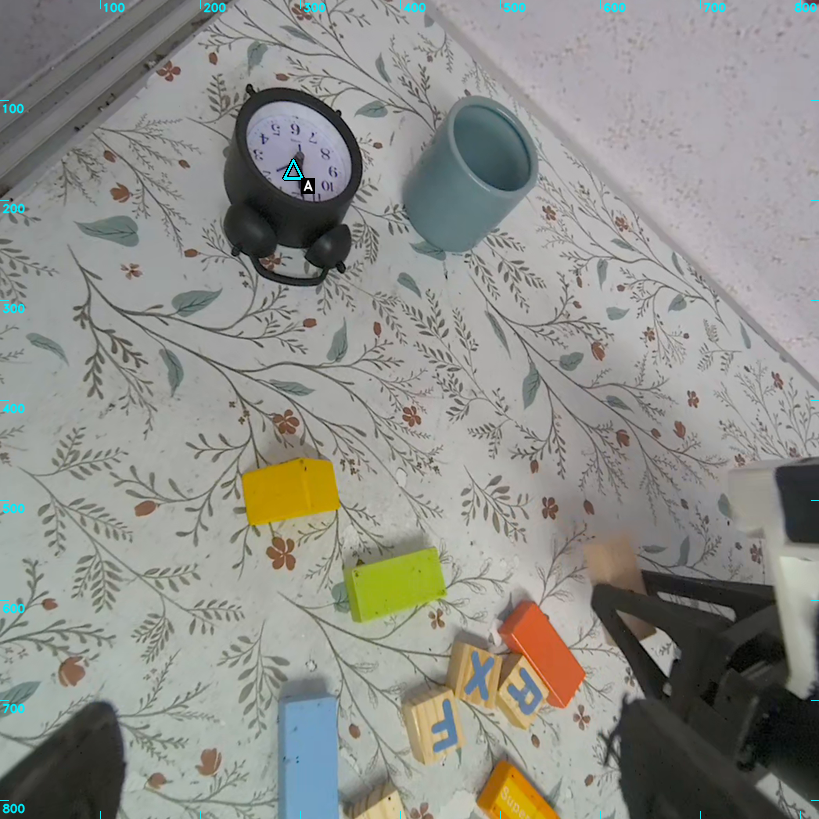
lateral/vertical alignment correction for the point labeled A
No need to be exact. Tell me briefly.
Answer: Roughly 51 mm left and 76 mm up.
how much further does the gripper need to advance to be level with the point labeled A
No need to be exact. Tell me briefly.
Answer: 324 mm forward.
